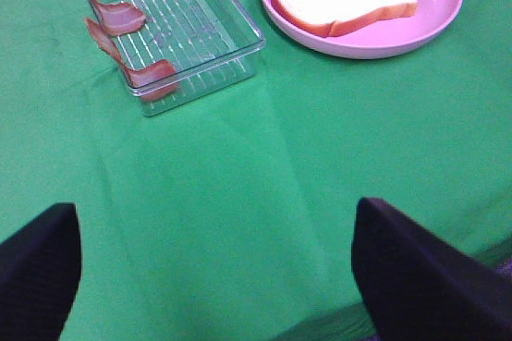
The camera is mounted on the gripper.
Check whether the bacon located at (162, 68) sits less than 60 centimetres away from the jaw tips. yes
